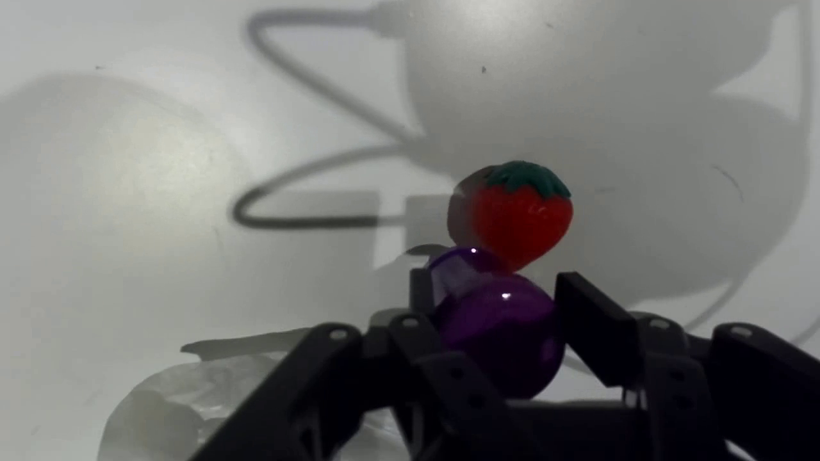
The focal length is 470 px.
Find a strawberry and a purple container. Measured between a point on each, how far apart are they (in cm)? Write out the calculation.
Strawberry: pixel (522, 205), depth ≈ 19.5 cm
Purple container: pixel (496, 312), depth ≈ 14.2 cm
Gap in the image plane ≈ 4.1 cm
Depth gap = 19.5 − 14.2 = 5.3 cm
Total distance = √(gap in the image plane² + depth gap²) = √(4.1² + 5.3²) = 6.7 cm
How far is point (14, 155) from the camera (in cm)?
20.2
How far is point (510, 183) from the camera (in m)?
0.198
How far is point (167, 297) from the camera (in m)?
0.228
